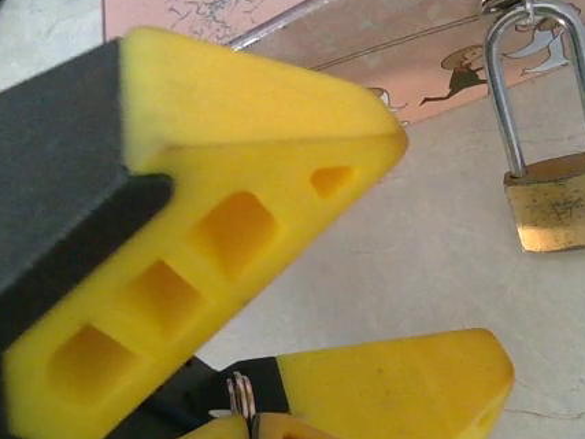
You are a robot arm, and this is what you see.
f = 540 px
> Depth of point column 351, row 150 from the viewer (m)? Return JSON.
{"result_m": 0.068}
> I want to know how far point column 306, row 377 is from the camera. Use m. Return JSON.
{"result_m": 0.146}
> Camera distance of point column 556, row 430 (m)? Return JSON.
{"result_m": 0.166}
